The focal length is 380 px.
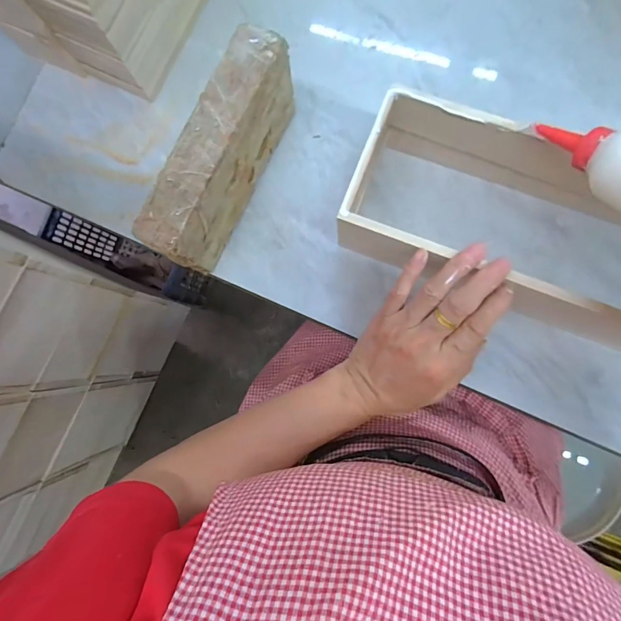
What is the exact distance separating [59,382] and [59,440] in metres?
0.09

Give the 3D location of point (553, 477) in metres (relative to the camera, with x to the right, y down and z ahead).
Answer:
(0.283, 0.194, 0.447)

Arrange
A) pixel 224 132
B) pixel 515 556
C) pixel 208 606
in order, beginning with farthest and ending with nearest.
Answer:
pixel 224 132 > pixel 515 556 > pixel 208 606

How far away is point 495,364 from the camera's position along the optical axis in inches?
14.88

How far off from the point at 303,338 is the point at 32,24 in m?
0.44

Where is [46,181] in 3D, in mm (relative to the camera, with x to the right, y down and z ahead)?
(-305, -149, 443)

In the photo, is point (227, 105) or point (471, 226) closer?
point (227, 105)

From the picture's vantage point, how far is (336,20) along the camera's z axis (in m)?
0.43

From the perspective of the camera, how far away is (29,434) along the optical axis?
0.40 m

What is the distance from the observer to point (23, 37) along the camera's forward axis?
412 mm

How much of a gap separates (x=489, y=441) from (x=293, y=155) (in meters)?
0.37

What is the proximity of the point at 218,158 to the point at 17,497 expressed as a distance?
16.91 inches

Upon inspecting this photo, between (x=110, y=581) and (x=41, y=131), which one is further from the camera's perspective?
(x=41, y=131)

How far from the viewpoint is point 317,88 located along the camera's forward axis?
1.390 ft

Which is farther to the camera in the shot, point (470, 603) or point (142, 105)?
point (142, 105)

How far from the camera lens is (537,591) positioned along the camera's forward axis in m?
0.18

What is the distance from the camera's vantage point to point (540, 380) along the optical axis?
0.38 meters

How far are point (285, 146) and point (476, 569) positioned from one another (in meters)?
0.40

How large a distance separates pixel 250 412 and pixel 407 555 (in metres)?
0.19

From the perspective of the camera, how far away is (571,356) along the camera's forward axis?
377mm

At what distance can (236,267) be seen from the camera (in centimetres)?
40.9

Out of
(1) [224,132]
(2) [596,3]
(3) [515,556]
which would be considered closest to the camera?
(3) [515,556]

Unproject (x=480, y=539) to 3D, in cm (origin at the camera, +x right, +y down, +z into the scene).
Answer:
(8.8, 11.9, 19.9)
